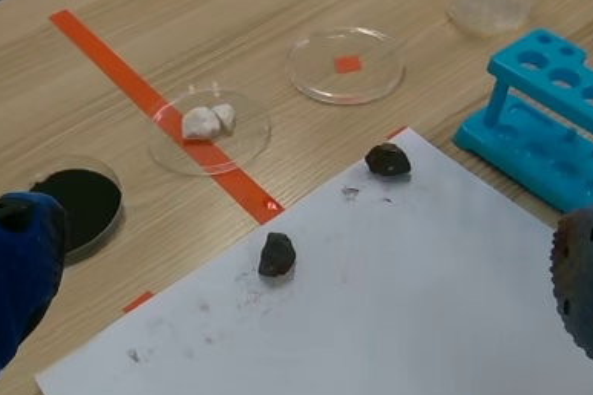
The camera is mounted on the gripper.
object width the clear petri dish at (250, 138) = 88 mm.
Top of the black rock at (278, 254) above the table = 18 mm.
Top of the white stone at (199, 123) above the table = 15 mm.
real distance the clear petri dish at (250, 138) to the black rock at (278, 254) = 117 mm.
